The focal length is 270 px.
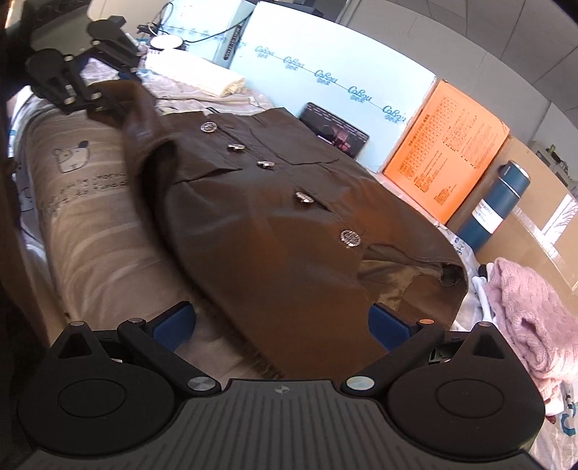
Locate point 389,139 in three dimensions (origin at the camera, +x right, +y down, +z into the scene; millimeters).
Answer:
(235, -215, 518)

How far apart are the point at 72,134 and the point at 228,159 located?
0.187 m

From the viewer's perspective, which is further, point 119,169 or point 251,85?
point 251,85

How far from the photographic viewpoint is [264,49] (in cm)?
54.0

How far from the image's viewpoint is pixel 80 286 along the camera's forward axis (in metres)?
0.133

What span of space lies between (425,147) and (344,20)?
162.75 inches

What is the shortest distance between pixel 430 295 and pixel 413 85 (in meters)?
0.437

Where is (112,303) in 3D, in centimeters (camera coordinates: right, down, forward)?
(-9.6, 3.6, 13.0)

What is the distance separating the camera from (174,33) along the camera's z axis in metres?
0.687

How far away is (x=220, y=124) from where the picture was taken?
36.7 cm

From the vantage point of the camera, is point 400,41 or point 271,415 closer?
point 271,415

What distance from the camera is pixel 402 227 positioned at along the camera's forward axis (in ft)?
1.085

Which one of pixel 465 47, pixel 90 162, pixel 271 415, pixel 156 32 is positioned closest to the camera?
pixel 271 415

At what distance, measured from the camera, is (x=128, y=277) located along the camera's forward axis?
0.143 meters

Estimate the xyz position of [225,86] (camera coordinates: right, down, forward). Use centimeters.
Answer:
(-11.7, -32.7, 50.3)

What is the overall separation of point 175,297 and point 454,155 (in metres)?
0.582

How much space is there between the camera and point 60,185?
6.61 inches

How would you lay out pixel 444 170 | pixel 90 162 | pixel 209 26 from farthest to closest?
1. pixel 209 26
2. pixel 444 170
3. pixel 90 162

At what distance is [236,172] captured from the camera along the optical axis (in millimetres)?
277

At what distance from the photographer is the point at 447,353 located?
0.074 meters

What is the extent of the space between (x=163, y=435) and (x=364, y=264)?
232 millimetres

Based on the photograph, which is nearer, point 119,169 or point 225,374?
point 225,374

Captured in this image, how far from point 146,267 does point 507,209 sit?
1.824 feet
